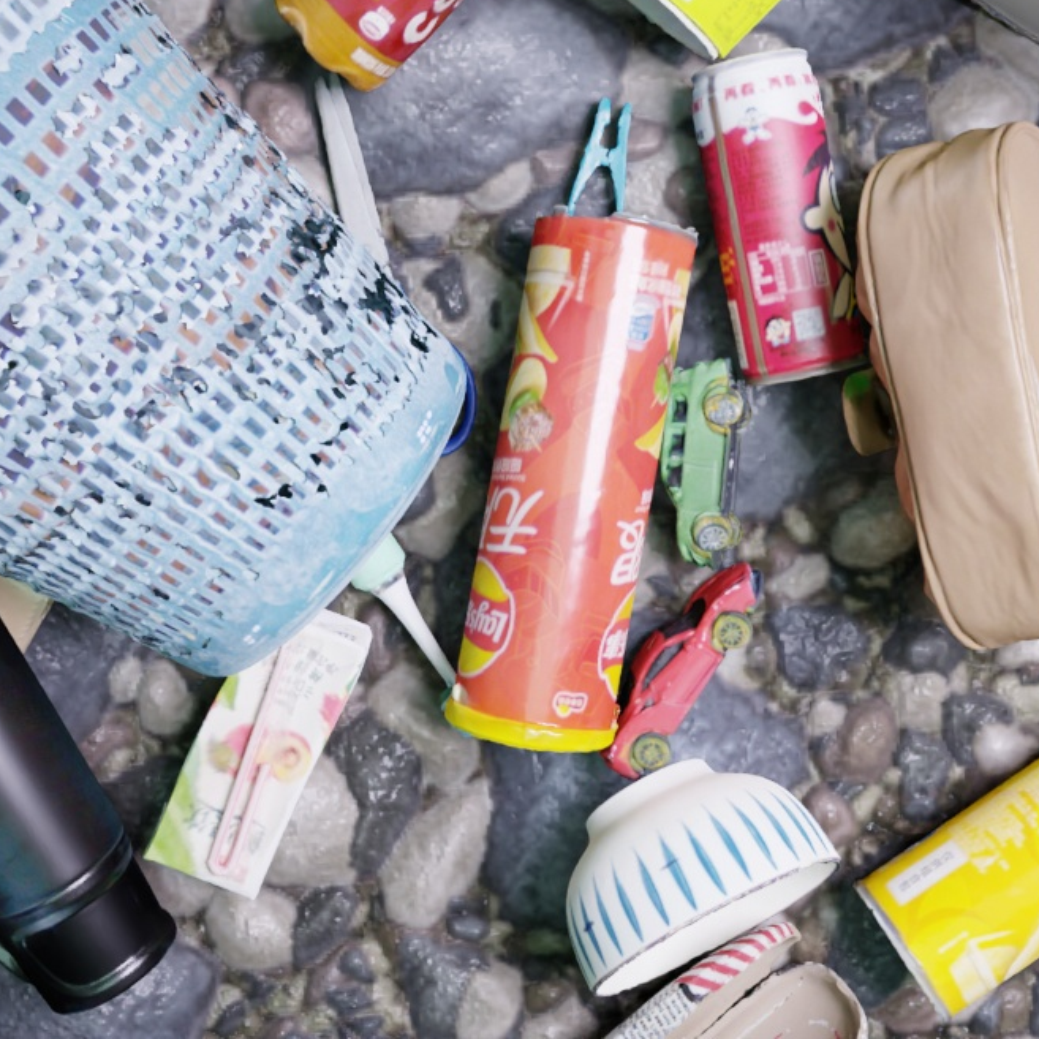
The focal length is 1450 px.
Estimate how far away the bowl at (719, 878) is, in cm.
61.2
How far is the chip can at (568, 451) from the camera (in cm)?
60.2
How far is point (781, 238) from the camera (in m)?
0.586
